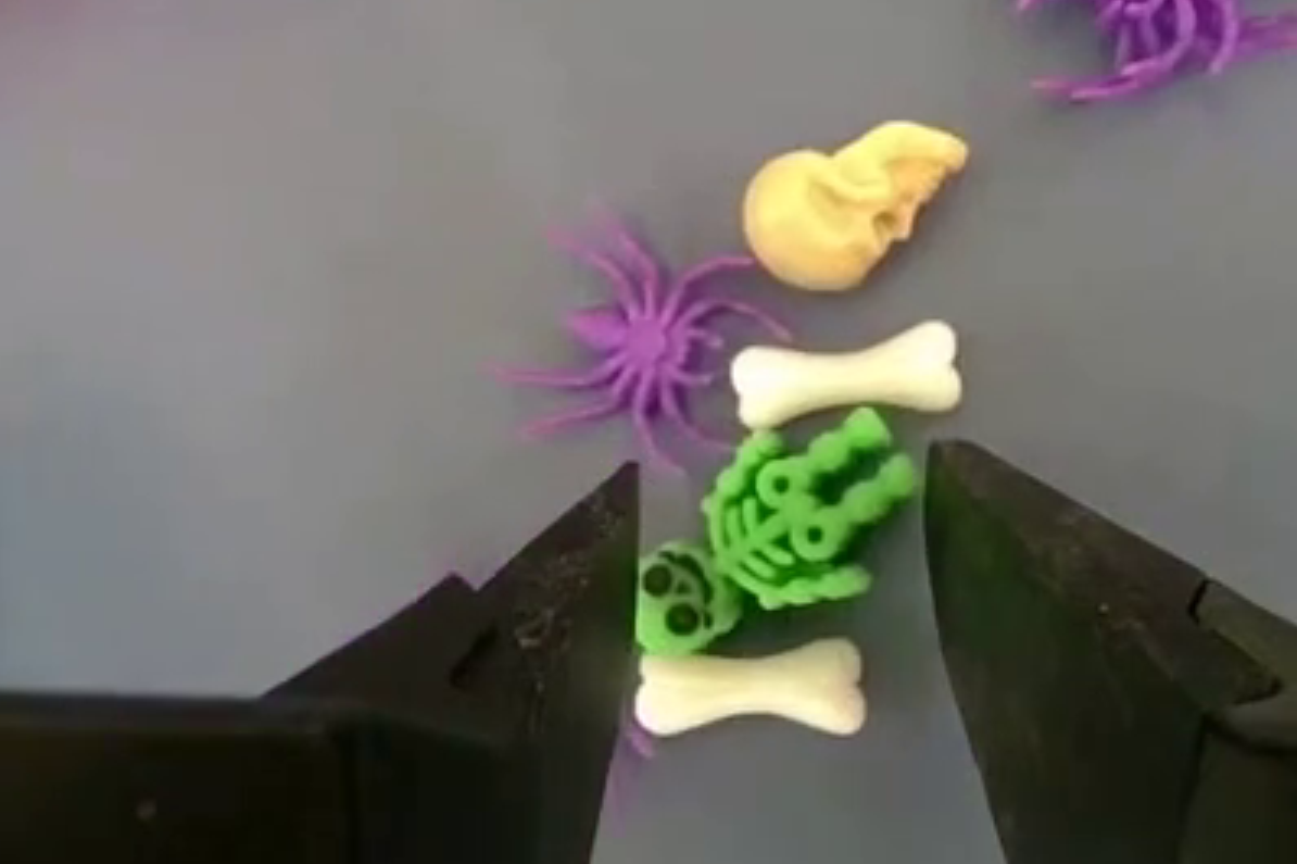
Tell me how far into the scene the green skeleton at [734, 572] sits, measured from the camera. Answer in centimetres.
10.9 centimetres
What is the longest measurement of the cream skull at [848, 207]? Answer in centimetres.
2.2 centimetres
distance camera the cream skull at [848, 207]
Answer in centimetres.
11.2 centimetres
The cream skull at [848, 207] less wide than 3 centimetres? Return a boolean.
True
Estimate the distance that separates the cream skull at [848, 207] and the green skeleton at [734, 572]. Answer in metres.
0.040 metres
